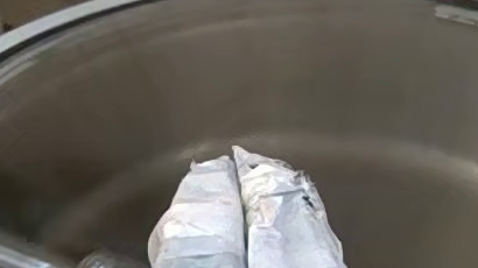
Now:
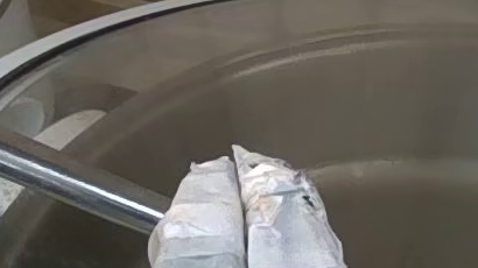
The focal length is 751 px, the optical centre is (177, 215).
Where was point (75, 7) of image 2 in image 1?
out of view
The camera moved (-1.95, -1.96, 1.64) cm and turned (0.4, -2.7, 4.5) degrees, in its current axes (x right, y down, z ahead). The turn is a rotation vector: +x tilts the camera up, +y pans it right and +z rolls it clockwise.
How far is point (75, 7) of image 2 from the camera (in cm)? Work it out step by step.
Match in image 1: out of view, so can't triangulate
Depth ≈ 62.2 cm
